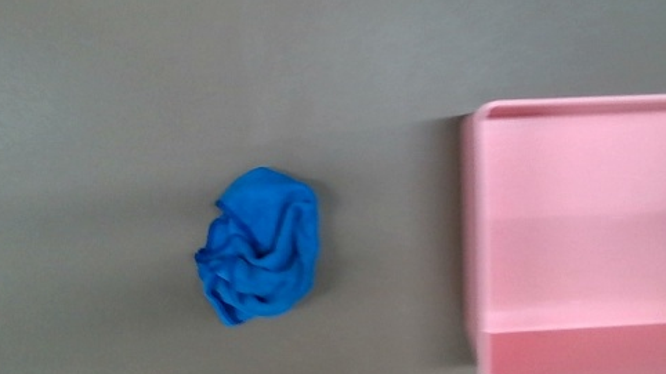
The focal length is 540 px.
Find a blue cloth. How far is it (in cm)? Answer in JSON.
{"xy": [254, 262], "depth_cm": 46.8}
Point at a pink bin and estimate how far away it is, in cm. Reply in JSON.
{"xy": [632, 221], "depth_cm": 51.3}
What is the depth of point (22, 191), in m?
0.51
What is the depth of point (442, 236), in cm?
51.7
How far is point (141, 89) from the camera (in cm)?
49.2
